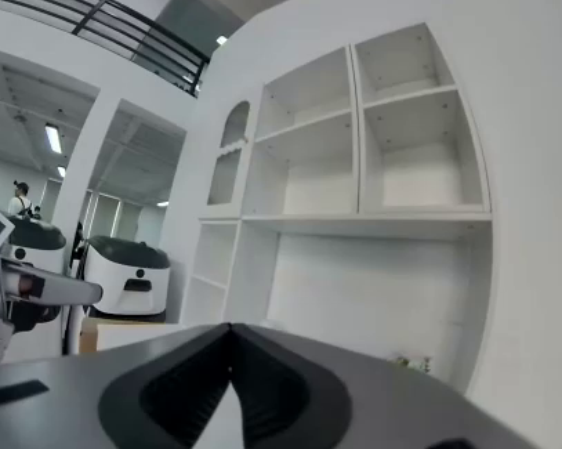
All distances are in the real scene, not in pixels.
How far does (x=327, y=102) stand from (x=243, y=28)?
207.1cm

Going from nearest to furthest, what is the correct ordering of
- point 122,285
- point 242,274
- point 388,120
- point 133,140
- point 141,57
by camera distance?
point 388,120 < point 242,274 < point 122,285 < point 141,57 < point 133,140

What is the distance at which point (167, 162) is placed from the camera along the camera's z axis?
3.011m

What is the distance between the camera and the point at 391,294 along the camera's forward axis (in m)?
0.615

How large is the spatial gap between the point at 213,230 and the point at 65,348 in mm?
1443

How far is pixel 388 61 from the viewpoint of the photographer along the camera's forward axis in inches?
24.79

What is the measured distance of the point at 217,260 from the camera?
0.972 m

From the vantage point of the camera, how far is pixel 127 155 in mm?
2799

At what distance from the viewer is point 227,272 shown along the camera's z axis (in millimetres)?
1022

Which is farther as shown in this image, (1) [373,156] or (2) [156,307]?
(2) [156,307]

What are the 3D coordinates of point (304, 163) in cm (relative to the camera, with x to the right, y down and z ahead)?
(11.0, -27.0, 92.0)

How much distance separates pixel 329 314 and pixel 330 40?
4.616ft

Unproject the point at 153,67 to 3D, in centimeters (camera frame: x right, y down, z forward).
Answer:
(-141.8, -191.1, 179.5)

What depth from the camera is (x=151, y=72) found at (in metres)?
1.610

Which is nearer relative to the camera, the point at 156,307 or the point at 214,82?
the point at 156,307

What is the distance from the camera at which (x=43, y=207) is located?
341.0 cm

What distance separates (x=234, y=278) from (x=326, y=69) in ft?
2.909

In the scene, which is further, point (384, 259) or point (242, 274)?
point (242, 274)

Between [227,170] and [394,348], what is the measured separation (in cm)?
88.0

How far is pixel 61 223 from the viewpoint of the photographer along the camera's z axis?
1077 mm

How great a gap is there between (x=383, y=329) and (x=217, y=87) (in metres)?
2.262

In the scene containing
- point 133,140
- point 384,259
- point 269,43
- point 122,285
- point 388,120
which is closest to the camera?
point 388,120

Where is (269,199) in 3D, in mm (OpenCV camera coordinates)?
(-44, -103, 861)
